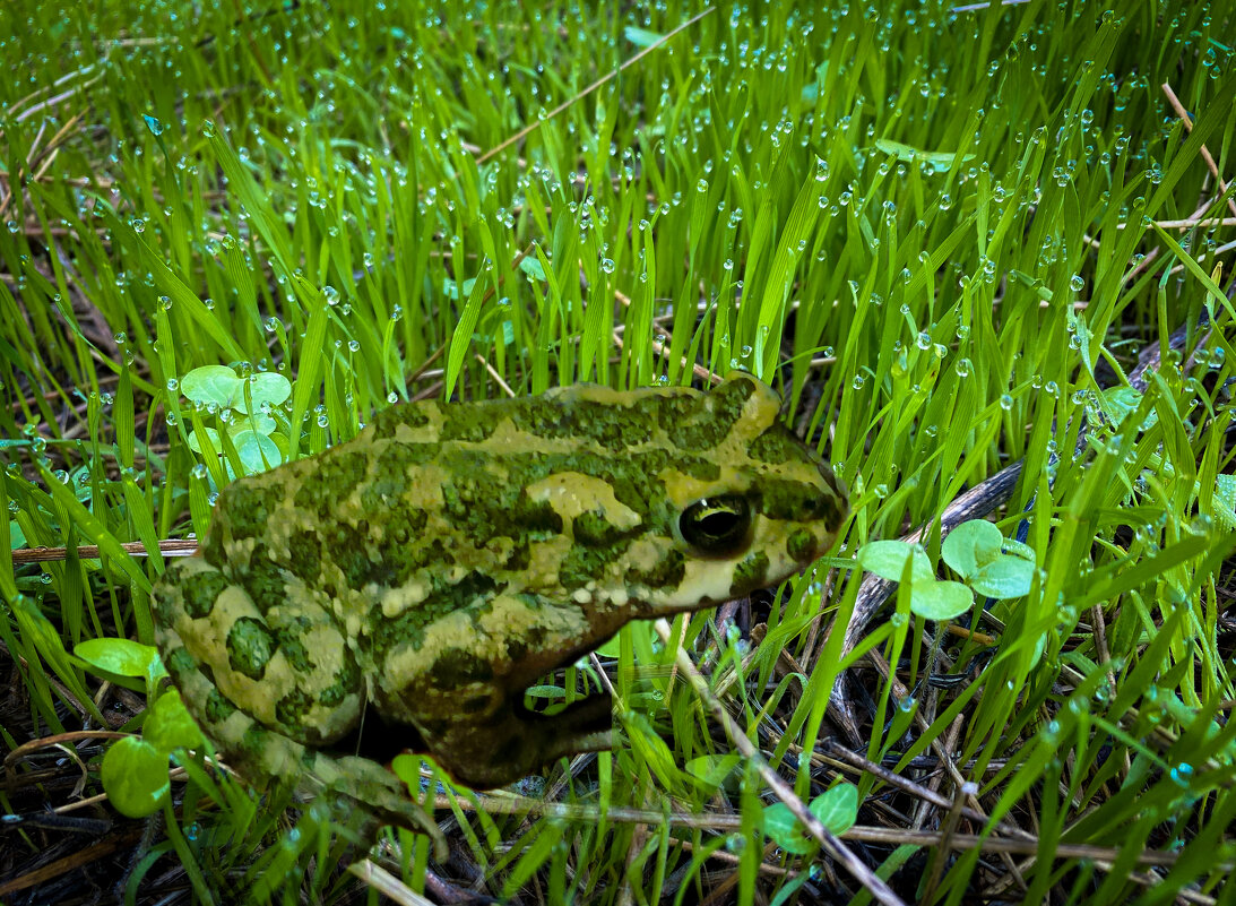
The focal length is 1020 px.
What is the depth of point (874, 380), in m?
0.14
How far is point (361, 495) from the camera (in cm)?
9.9
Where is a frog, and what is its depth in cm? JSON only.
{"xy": [474, 575], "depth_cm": 10.2}
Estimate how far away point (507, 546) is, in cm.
10.1
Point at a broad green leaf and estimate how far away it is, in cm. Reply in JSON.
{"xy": [117, 655], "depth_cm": 10.6}
